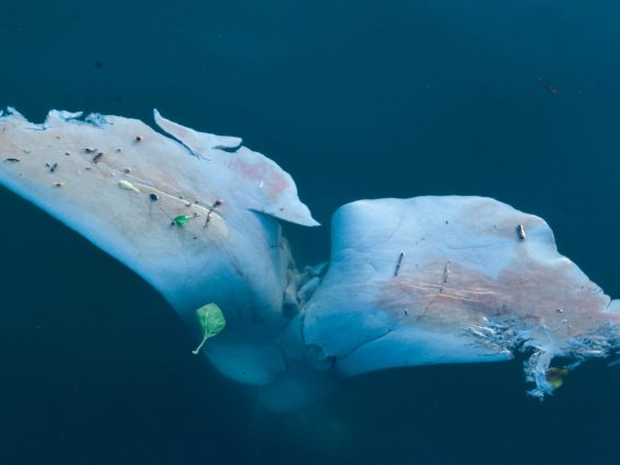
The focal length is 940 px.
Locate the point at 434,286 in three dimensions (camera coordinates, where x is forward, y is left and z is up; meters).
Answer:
(4.31, -0.57, -0.25)

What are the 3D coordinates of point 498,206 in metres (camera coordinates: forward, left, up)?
(4.58, -0.92, 0.13)

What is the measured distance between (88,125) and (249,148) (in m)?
0.79

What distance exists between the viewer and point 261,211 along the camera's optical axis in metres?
4.49

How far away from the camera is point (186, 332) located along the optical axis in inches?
174

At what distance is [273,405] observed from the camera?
4322 mm

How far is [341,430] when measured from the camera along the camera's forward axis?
428cm

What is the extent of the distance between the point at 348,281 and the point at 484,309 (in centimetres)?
64

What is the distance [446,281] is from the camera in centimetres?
432

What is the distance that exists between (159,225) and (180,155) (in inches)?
17.3

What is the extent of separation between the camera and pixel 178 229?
170 inches

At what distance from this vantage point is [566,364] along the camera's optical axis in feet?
14.0

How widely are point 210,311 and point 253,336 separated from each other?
9.9 inches

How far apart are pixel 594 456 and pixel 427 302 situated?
3.39 ft

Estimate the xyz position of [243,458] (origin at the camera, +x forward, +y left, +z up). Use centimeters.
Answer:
(425, 30, -102)

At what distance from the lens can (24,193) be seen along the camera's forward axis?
171 inches

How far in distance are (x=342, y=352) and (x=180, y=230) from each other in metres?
0.92

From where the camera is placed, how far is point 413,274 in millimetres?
4344
